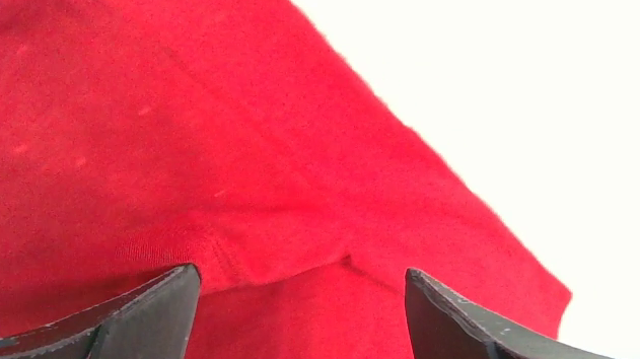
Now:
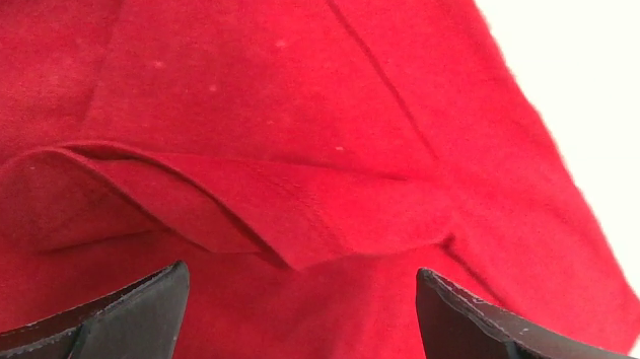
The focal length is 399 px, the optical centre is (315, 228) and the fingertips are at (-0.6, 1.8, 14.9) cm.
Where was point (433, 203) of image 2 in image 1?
[324, 226]
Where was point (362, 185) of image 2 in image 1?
[247, 220]
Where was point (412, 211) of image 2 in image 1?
[303, 236]
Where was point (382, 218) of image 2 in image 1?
[275, 246]
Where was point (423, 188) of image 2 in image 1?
[310, 214]
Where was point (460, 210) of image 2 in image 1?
[353, 228]
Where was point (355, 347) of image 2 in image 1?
out of view
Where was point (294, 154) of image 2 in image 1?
[175, 205]
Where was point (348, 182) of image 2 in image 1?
[232, 220]
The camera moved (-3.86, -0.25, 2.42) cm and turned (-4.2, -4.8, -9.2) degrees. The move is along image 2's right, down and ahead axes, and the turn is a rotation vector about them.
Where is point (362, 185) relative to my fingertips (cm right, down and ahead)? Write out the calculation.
Same point in image 1: (247, 220)
Lens distortion: small
Corrected for the turn = (247, 220) rotated by (4.2, 4.8, 9.2) degrees = (285, 183)
Shift in x = 285 - 362 = -77 px
Pixels from centre = 285 - 315 = -30 px
Depth = (focal length * move right - pixels from centre * move ahead) / shift = (399 * (-3.86) - (-30) * 2.42) / (-77) = (-1540.14 - (-72.6)) / (-77) = -1467.54 / (-77) = 19.1 cm
Right of the camera = (x - centre x) * depth / focal length = (362 - 315) * 19.1 / 399 = 2.2 cm
Down from the camera = (y - centre y) * depth / focal length = (185 - 228) * 19.1 / 399 = -2.1 cm
From the fingertips = (right, down, depth) - fingertips = (2.2, -2.1, 19.1) - (-0.6, 1.8, 14.9) = (2.8, -3.9, 4.2) cm
Would closing now pinch that exact spot? no
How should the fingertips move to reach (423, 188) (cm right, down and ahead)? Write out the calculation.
Same point in image 1: (310, 214)
Lens distortion: small
Corrected for the turn = (310, 214) rotated by (4.2, 4.8, 9.2) degrees = (348, 187)
Shift in x = 348 - 423 = -75 px
Pixels from centre = 348 - 315 = 33 px
Depth = (focal length * move right - pixels from centre * move ahead) / shift = (399 * (-3.86) - 33 * 2.42) / (-75) = (-1540.14 - 79.86) / (-75) = -1620 / (-75) = 21.6 cm
Right of the camera = (x - centre x) * depth / focal length = (423 - 315) * 21.6 / 399 = 5.8 cm
Down from the camera = (y - centre y) * depth / focal length = (188 - 228) * 21.6 / 399 = -2.2 cm
From the fingertips = (right, down, depth) - fingertips = (5.8, -2.2, 21.6) - (-0.6, 1.8, 14.9) = (6.4, -4.0, 6.7) cm
Would closing now pinch that exact spot? no
